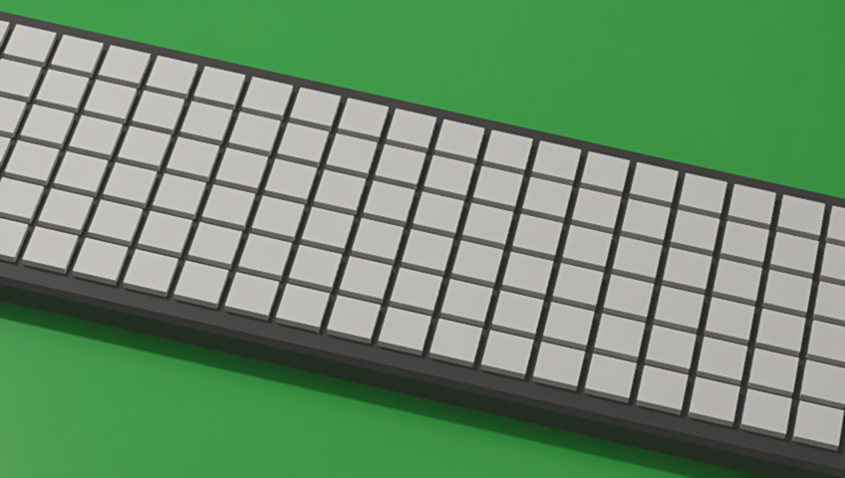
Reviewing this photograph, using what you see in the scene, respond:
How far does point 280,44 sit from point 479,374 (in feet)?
0.615

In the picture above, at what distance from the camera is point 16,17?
1083 millimetres

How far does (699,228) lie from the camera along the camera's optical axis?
103.9cm

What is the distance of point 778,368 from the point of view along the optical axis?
3.282 ft

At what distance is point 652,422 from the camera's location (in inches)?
38.74

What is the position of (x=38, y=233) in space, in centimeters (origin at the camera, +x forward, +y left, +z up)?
(101.2, 14.1, 0.2)

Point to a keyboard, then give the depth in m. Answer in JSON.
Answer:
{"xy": [422, 251], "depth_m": 1.021}

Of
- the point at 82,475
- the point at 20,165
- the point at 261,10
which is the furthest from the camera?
the point at 261,10

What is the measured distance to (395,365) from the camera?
991 millimetres

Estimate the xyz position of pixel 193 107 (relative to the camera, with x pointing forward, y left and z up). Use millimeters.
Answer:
(1057, 87, 50)

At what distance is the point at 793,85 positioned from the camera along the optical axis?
111.5 centimetres

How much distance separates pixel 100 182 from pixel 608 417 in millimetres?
210

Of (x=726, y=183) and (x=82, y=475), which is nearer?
(x=82, y=475)

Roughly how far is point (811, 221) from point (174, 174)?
241 millimetres

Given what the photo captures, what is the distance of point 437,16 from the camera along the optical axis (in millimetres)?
1123

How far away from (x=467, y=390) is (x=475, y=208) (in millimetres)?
81

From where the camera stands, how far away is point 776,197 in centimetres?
105.6

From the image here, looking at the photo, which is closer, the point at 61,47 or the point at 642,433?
the point at 642,433
